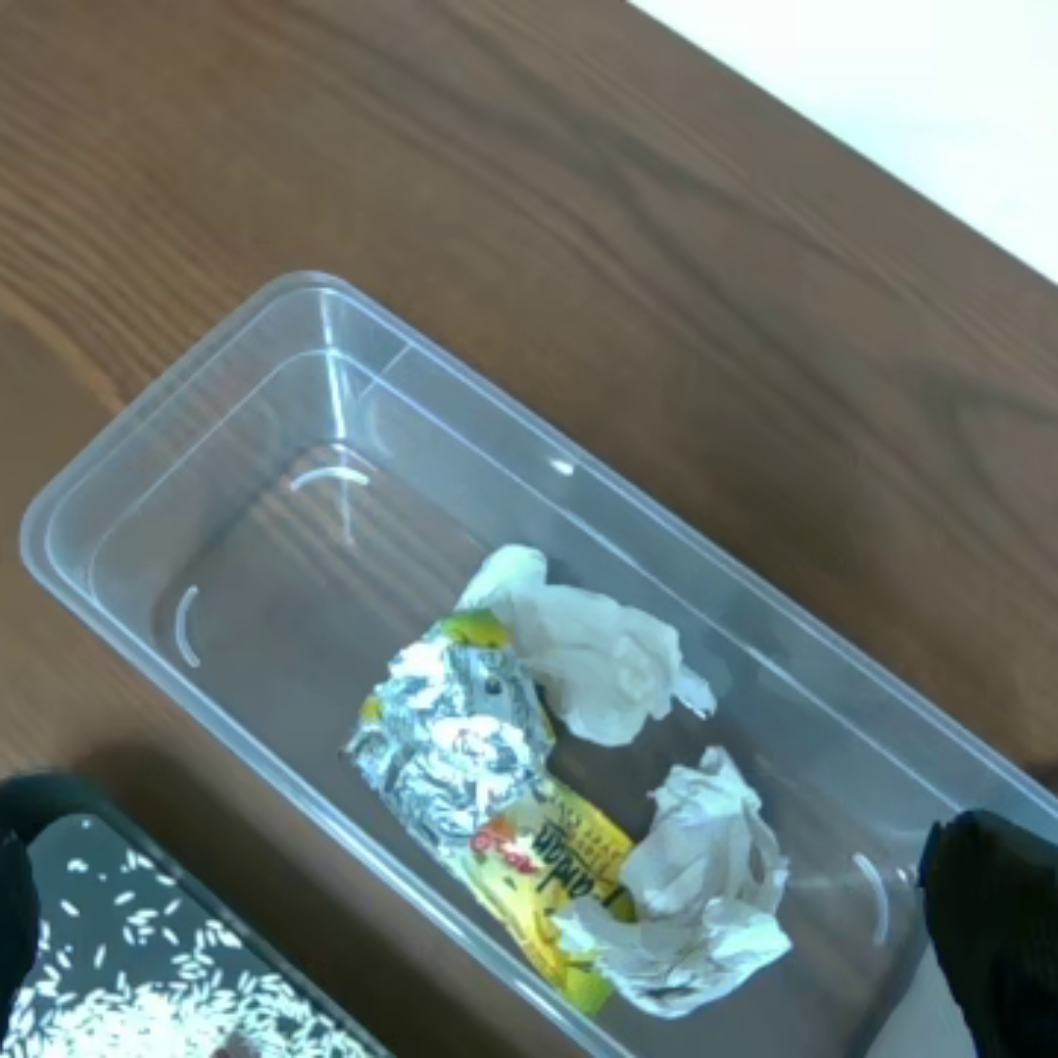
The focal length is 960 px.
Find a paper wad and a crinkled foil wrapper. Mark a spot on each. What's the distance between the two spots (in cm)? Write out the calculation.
Paper wad: pixel (706, 871), depth: about 31.7 cm
Crinkled foil wrapper: pixel (451, 747), depth: about 31.5 cm
Gap across the image: about 9.5 cm
Depth gap = 31.7 - 31.5 = 0.2 cm
Straight-line distance = sqrt(gap across the image^2 + depth gap^2) = sqrt(9.5^2 + 0.2^2) = 9.5 cm
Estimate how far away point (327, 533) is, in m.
0.383
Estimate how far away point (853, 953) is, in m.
0.341
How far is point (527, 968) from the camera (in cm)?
31.6
